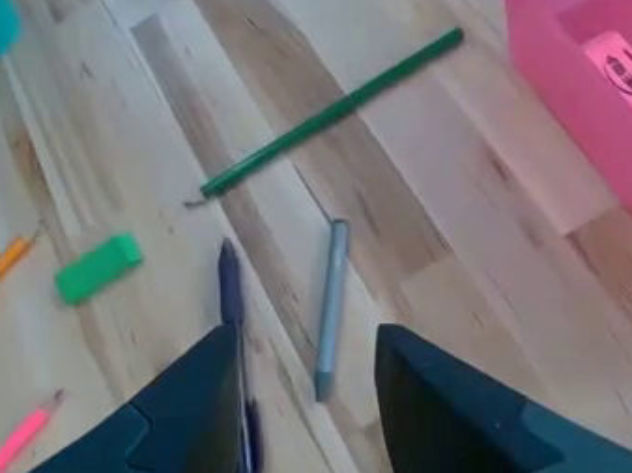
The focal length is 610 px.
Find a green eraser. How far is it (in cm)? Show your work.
Location: (114, 257)
Edge pixels: (61, 292), (136, 243)
Size in the image = sqrt((136 - 61)^2 + (292 - 243)^2) = 90 px
Physical size: about 5.0 cm
Depth = focal length * physical size / size in the image = 610 * 5.0 / 90 = 33.9 cm
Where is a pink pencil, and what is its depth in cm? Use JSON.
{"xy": [34, 423], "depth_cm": 32.0}
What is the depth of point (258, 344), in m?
0.301
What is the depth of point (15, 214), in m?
0.373
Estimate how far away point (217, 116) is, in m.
0.354
